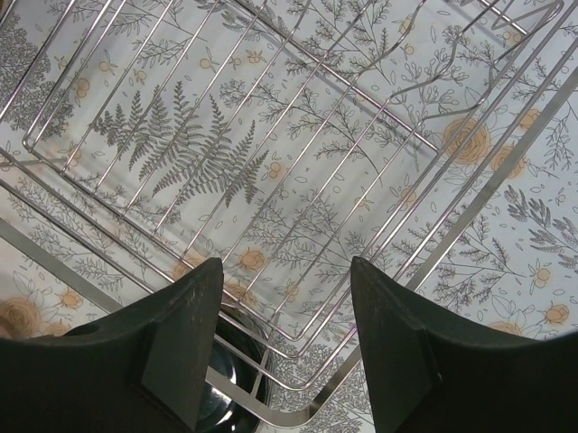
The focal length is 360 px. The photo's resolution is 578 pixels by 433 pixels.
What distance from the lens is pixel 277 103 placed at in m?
0.301

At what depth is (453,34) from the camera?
0.955 feet

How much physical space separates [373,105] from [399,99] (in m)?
0.022

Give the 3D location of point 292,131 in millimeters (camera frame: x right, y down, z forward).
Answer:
(2, -76, 303)

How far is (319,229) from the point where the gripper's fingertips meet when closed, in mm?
164

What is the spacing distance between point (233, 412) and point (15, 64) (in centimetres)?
35.7

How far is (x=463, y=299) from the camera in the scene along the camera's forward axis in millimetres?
312

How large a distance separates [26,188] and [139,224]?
107 millimetres

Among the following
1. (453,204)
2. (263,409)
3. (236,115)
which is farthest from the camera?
(236,115)

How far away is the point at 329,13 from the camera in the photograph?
0.960 ft

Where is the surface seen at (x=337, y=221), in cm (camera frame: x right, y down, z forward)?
(4.2, 0.1, 30.9)

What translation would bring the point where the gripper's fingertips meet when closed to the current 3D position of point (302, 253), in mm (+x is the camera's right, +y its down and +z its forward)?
(13, 10, 164)

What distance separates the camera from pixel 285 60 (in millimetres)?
298

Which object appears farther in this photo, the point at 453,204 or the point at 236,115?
the point at 236,115

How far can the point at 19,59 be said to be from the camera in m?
0.305

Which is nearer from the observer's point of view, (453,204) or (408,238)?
(453,204)

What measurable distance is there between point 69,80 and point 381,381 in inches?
13.49

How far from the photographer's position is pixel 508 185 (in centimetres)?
30.1

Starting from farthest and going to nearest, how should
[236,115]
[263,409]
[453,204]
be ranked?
1. [236,115]
2. [453,204]
3. [263,409]

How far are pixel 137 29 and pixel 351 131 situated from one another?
0.202 metres

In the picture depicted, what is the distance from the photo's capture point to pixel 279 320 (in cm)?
32.0

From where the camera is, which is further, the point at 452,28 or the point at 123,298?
the point at 123,298

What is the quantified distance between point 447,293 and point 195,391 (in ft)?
0.871

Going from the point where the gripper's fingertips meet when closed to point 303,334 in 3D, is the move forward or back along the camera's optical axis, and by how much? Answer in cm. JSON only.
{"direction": "forward", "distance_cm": 14.4}

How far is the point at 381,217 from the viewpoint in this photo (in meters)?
0.308

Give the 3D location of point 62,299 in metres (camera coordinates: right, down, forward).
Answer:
(-0.209, 0.074, 0.324)

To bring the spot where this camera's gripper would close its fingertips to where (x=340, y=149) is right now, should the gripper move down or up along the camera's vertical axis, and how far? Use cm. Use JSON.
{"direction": "up", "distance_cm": 8.0}
